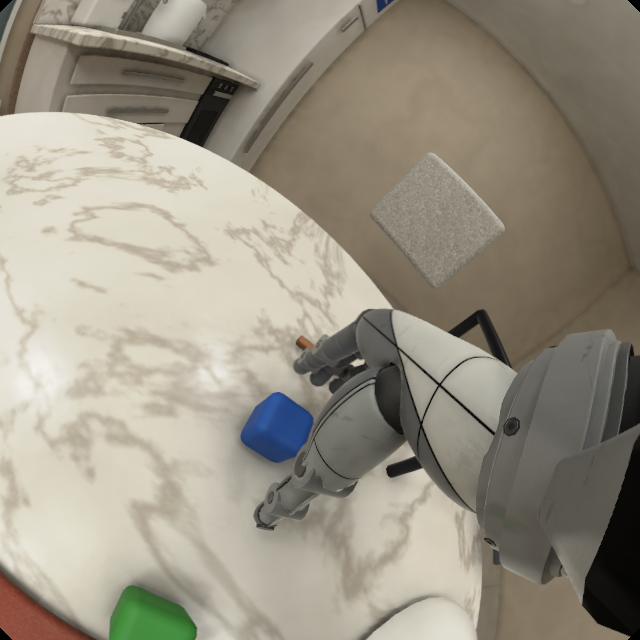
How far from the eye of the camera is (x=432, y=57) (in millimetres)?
1323

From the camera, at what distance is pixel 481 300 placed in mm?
2465

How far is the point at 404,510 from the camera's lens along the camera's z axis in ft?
0.75

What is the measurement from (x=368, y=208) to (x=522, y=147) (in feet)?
5.33

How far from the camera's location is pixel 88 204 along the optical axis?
0.640 feet

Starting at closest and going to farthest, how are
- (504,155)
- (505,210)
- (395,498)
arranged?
(395,498) → (504,155) → (505,210)

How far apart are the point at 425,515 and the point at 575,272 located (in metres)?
3.24

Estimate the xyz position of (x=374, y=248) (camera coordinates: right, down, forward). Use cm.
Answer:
(52.4, -68.8, 247.9)

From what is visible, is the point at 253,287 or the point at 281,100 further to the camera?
the point at 281,100

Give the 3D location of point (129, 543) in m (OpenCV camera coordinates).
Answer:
(-0.111, 0.130, 0.088)

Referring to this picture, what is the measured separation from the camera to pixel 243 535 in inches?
5.32

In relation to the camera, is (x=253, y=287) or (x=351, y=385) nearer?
(x=351, y=385)

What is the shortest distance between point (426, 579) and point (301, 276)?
421mm

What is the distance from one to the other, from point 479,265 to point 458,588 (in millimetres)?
2665

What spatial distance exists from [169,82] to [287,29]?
98.2 cm

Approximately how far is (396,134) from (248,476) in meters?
2.48

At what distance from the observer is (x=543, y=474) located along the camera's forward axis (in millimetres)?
28

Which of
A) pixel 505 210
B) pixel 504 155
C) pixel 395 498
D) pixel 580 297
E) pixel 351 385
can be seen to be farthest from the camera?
pixel 580 297

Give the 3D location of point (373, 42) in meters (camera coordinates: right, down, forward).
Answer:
(0.455, -2.358, 1.361)

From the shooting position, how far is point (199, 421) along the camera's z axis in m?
0.17

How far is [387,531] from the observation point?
200mm

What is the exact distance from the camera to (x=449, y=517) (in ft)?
0.85
